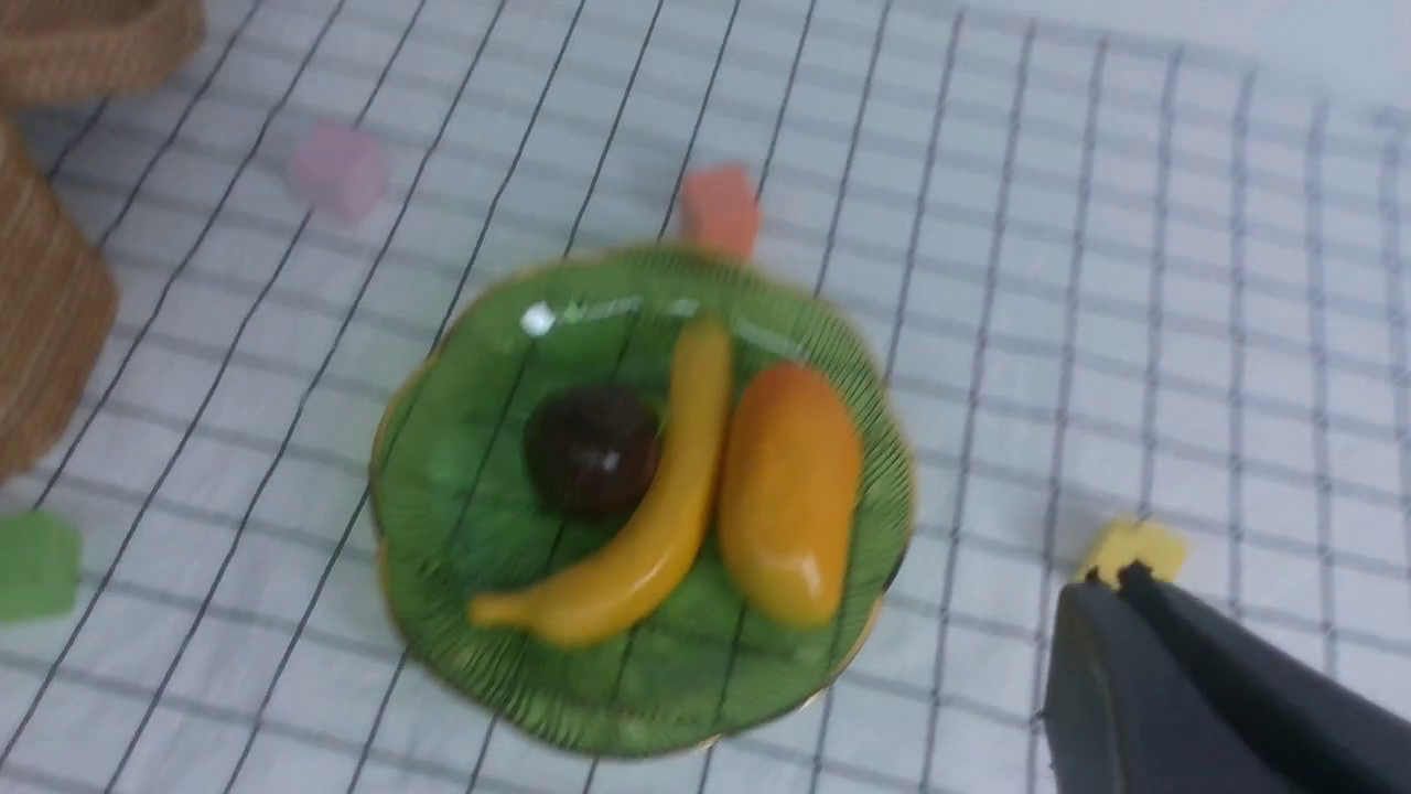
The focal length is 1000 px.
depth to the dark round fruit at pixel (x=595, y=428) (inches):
18.0
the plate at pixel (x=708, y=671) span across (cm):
25.9
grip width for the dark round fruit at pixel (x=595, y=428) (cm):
6.4
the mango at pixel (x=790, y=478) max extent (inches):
4.8
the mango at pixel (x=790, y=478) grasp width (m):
0.064
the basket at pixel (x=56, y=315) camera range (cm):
49.2
